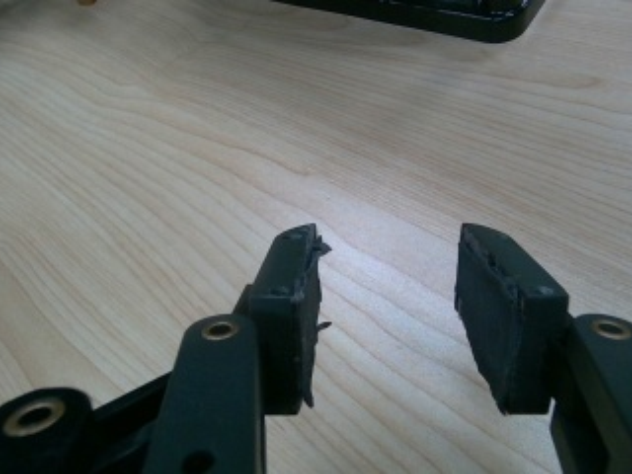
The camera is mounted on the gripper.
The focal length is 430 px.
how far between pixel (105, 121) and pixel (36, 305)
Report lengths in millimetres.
Close to 117mm.
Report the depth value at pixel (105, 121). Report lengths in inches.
10.6in.
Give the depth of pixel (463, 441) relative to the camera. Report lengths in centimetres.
Looks like 12.3cm.
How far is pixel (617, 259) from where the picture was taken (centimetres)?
I'd say 13.1cm.
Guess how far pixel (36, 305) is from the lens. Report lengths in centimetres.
Roughly 21.0cm.
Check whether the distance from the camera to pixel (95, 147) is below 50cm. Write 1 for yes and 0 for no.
1
